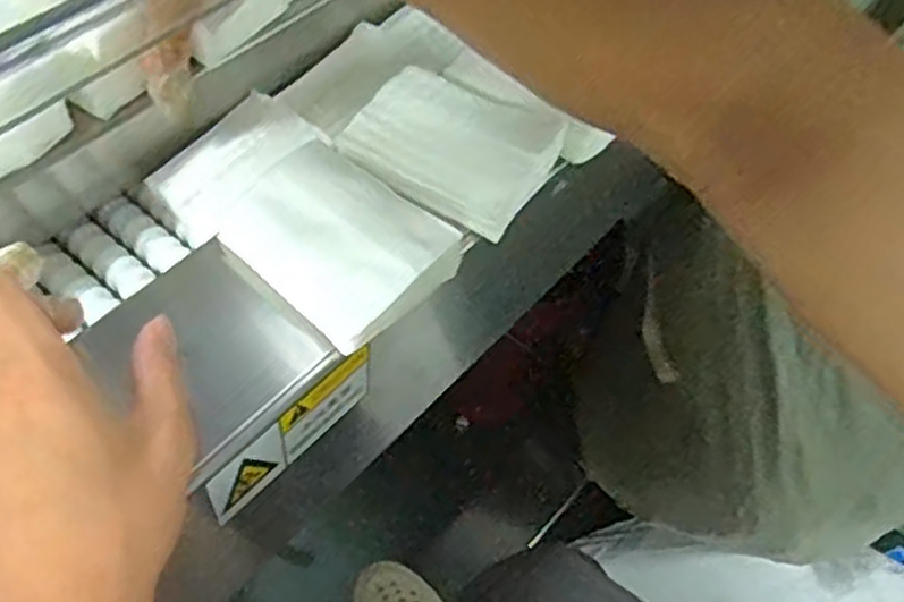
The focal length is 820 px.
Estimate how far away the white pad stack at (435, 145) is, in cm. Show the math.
Endpoints: (371, 100), (541, 188)
True size: about 10.3 cm
Apparent size = sqrt((541 - 371)^2 + (188 - 100)^2) = 191 px
Distance = focal length * true size / apparent size = 820 * 10.3 / 191 = 44.2 cm
